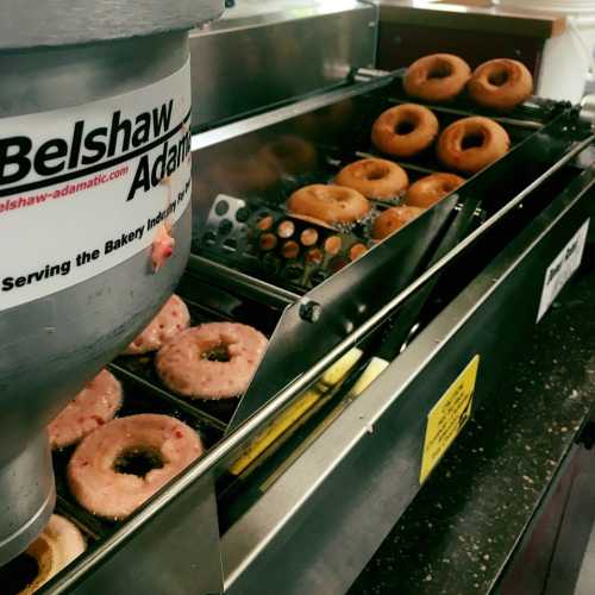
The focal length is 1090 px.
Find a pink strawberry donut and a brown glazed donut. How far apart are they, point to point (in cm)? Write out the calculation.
Pink strawberry donut: pixel (130, 462), depth ≈ 75.7 cm
Brown glazed donut: pixel (329, 204), depth ≈ 106.2 cm
Difference in the image plane ≈ 25.3 cm
Depth difference = 106.2 - 75.7 = 30.5 cm
Total distance = √(difference in the image plane² + depth difference²) = √(25.3² + 30.5²) = 39.6 cm
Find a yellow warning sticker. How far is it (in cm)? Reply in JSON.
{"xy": [449, 418], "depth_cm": 81.1}
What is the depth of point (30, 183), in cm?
47.9
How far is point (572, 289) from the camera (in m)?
1.102
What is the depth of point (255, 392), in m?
0.677
